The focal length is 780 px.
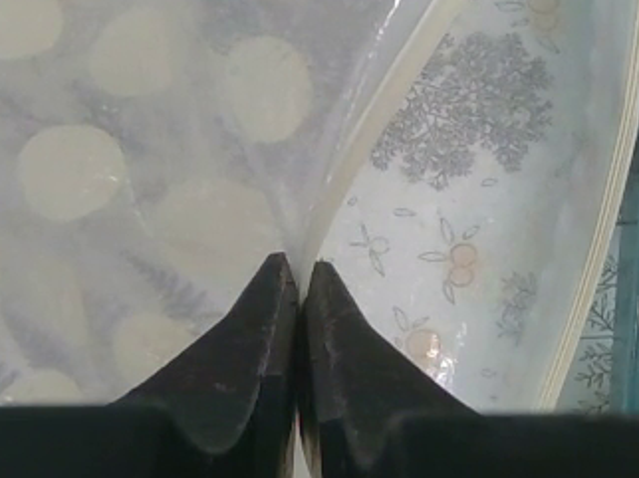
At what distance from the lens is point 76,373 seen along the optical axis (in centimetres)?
28.8

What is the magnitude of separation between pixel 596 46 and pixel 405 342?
12.8 cm

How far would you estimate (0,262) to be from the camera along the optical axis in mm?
277

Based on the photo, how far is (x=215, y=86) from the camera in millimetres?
269

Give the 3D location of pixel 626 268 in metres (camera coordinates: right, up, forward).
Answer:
(0.116, -0.011, 0.296)

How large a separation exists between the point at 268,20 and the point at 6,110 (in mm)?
96

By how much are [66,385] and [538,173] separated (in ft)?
0.624

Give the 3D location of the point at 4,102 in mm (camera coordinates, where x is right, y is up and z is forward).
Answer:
(-109, 47, 264)

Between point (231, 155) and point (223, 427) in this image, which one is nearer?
point (223, 427)

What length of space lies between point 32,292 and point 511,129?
0.598ft

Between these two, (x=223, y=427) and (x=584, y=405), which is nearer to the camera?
(x=223, y=427)

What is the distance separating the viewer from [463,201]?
28.5 centimetres

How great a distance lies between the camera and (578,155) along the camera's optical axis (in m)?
0.285

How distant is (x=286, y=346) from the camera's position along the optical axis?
0.104 m

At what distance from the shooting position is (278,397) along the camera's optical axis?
85 mm

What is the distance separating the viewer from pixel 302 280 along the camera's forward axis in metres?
0.130
